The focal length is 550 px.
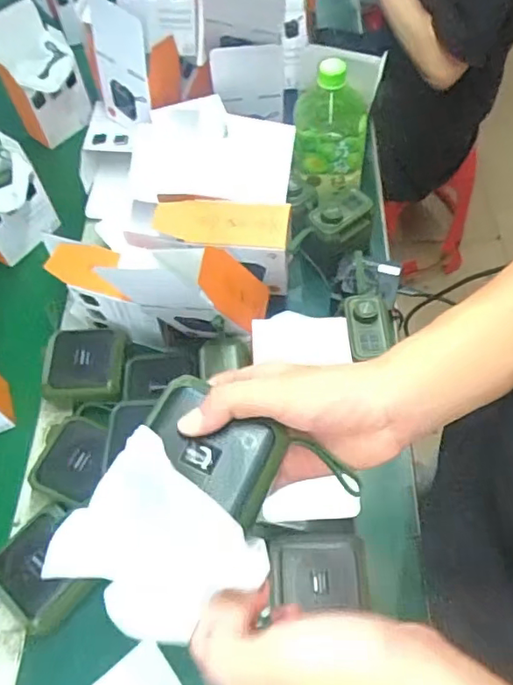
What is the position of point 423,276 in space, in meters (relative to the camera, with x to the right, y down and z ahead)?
(0.479, -0.190, 1.574)

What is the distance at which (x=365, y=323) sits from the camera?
594 millimetres

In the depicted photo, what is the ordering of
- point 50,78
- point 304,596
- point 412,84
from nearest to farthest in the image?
point 304,596, point 50,78, point 412,84

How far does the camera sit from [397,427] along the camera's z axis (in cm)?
34.3

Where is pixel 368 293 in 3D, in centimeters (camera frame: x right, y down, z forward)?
(13.7, -6.1, 67.3)

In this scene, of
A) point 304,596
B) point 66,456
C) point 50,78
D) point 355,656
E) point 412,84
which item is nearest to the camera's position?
point 355,656

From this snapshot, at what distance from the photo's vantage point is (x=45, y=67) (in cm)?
81.0

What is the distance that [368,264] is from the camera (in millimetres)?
682

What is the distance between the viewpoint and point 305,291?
70.7 centimetres

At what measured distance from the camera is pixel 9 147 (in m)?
0.71

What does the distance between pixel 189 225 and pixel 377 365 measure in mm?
332

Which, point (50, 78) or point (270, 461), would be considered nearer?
point (270, 461)

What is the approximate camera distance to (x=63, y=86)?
839 millimetres

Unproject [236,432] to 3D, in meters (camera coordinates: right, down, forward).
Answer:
(-0.012, 0.055, 0.340)

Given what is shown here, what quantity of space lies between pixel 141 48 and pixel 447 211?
1.27m

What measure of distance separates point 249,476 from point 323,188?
0.50 m

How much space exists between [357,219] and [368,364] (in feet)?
1.22

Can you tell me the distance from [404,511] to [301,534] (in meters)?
0.12

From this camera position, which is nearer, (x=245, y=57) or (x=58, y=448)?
(x=58, y=448)

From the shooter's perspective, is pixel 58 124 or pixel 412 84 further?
pixel 412 84

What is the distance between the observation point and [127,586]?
0.36 metres

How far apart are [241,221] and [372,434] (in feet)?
1.08

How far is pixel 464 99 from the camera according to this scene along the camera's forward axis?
3.658 feet
